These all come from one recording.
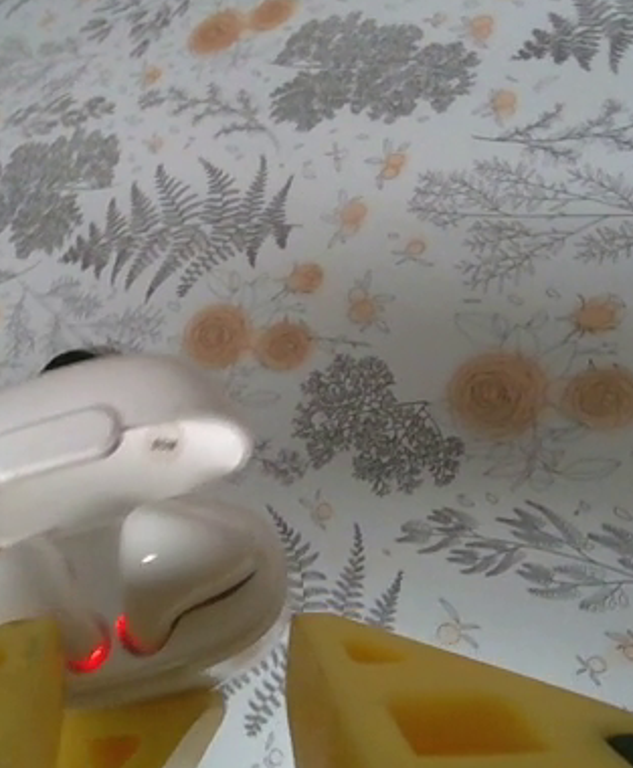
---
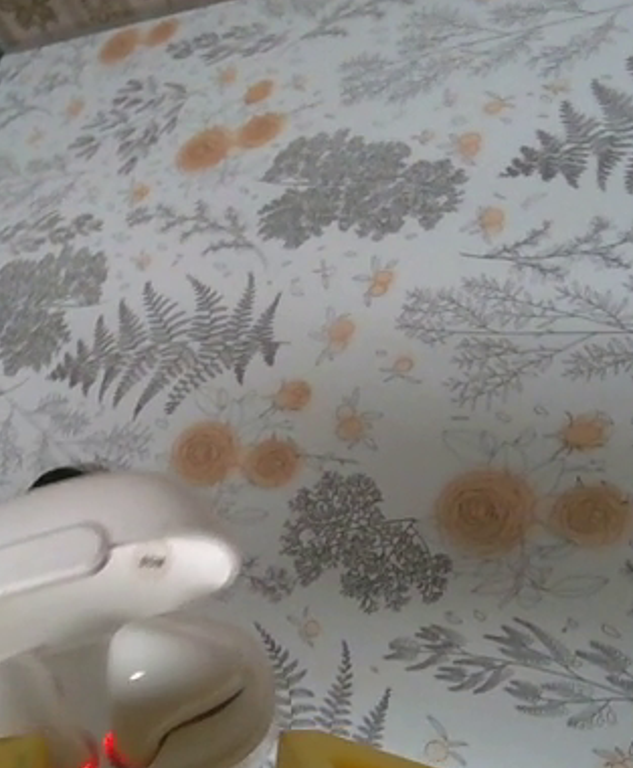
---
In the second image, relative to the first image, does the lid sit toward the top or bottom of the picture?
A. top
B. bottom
B
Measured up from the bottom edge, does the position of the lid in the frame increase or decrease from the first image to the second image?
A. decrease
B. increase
A
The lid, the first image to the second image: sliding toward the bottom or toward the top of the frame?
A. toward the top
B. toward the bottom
B
